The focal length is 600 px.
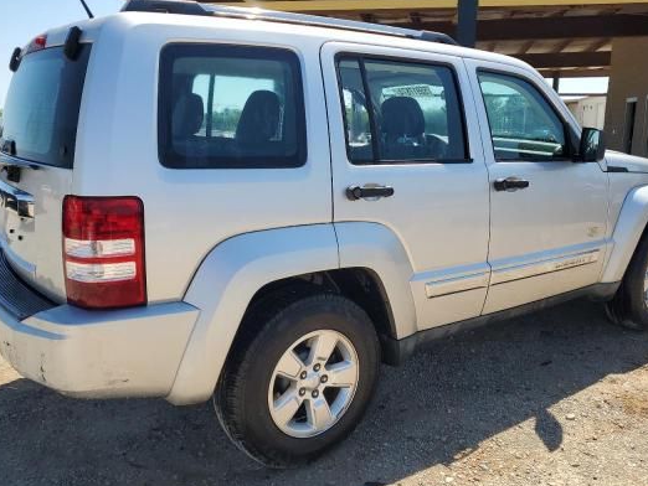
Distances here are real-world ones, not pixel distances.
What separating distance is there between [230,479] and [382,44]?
216 cm

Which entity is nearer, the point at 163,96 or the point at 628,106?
the point at 163,96

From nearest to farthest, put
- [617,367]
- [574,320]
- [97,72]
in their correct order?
1. [97,72]
2. [617,367]
3. [574,320]

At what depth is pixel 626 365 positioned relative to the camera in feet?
12.9

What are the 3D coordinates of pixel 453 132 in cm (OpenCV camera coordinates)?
(69, -59, 318)

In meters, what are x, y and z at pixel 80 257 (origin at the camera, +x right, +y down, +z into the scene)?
(-0.88, 0.05, 2.17)

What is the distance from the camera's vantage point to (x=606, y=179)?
12.8ft

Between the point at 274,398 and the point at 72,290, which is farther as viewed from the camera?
the point at 274,398

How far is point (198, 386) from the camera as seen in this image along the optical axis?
2.37m

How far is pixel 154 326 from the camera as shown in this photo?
7.30 feet

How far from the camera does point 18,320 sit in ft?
7.62

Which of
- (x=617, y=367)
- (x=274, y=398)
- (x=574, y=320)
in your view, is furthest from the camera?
(x=574, y=320)

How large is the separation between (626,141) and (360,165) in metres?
15.0

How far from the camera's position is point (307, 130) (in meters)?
2.59

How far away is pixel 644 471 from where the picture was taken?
2.77m

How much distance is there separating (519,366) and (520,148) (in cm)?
142

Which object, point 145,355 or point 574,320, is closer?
point 145,355

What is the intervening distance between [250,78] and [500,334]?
2867mm

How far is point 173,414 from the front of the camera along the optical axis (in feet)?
10.6

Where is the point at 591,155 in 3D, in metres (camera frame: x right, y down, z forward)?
(1.64, -0.54, 3.70)

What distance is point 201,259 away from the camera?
2316 mm

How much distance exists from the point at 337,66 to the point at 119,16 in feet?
3.11

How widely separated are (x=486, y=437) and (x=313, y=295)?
121 cm
